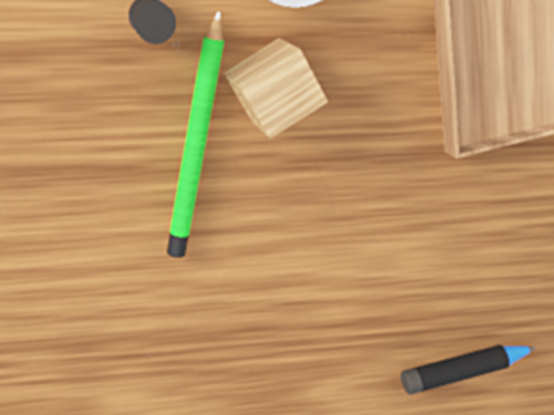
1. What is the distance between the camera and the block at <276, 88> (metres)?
I'd estimate 0.408 m.
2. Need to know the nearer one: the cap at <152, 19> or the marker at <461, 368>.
The cap is nearer.
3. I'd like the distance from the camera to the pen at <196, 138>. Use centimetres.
Close to 43.2 cm.
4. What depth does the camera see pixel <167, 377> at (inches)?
That's 19.3 in.
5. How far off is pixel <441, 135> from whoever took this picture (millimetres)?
About 486 mm from the camera.
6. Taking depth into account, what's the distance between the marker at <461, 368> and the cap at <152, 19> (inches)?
Around 11.9 in.
